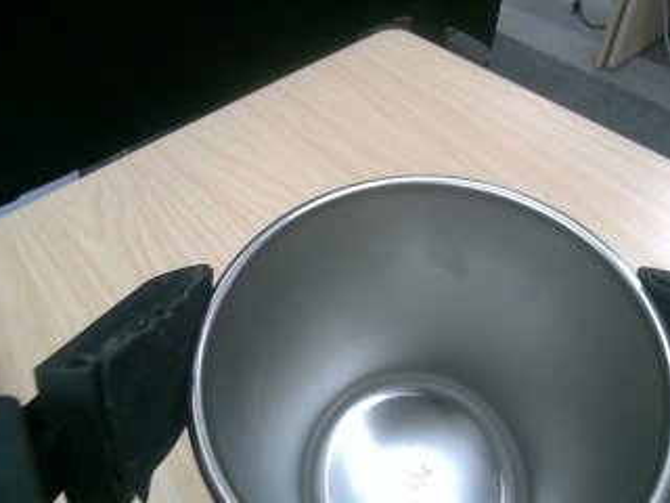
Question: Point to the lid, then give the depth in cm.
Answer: This photo doesn't show any lid.

